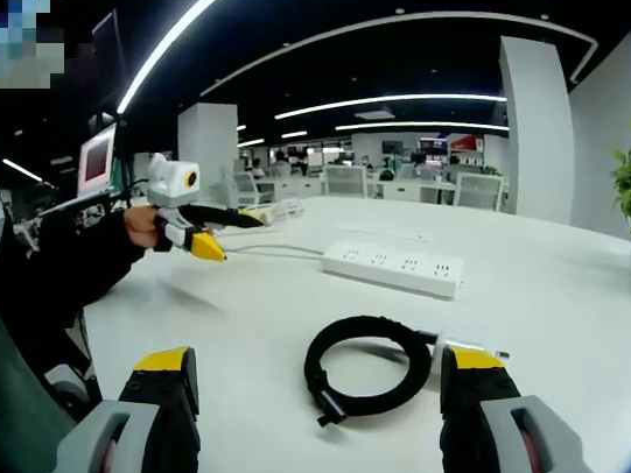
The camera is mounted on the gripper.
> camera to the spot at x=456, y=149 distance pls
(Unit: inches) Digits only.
183.5
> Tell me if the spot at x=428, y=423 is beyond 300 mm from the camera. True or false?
False.
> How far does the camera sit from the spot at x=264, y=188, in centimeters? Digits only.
364.5
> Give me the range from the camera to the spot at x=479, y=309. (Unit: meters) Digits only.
0.245
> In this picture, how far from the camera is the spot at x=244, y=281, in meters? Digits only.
0.345
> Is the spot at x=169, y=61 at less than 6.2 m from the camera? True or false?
True.
